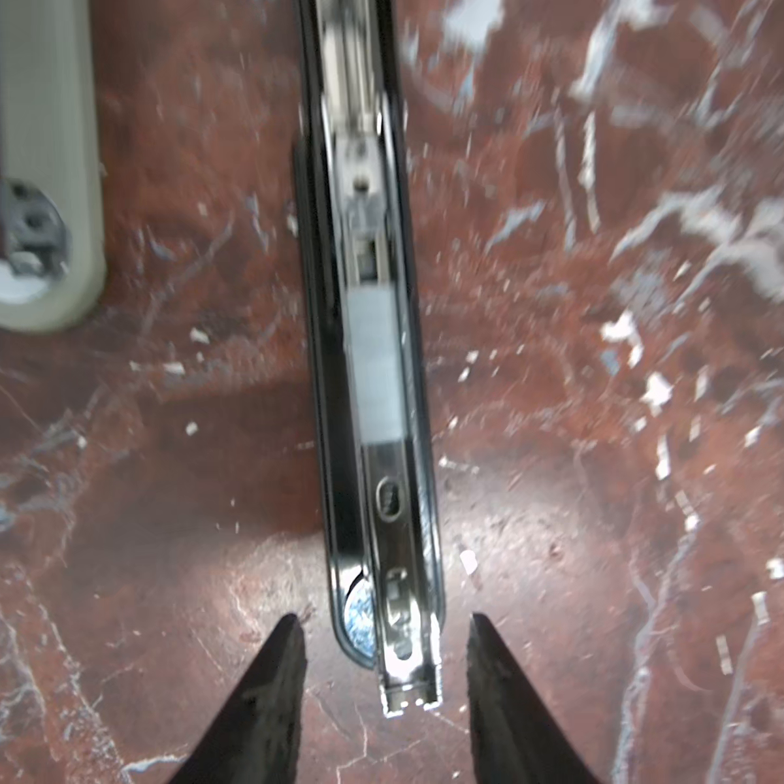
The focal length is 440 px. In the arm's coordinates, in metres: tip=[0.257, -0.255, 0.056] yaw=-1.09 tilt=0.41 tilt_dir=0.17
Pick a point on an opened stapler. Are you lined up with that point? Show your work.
Opened stapler: pixel (374, 407)
Going straight down, the gripper lands at: (372, 607)
Error right in the picture ≈ 0.000 m
Error up in the picture ≈ 0.046 m
Picture right, in the arm's axes = (cos(yaw), sin(yaw)) = (cos(-1.09), sin(-1.09)) = (0.462, -0.887)
Picture up, in the arm's axes = (-sin(yaw), cos(yaw)) = (0.887, 0.462)
Move = error right × picture right + error up × picture up = 0.000 × (0.462, -0.887) + 0.046 × (0.887, 0.462) = (0.041, 0.021) m
New position = tip + move = (0.257, -0.255) + (0.041, 0.021) = (0.298, -0.234) m
Length of the move = √(0.041² + 0.021²) = 0.046 m
Lined up (within 0.02 m)? 0.046 ≥ 0.02, so no
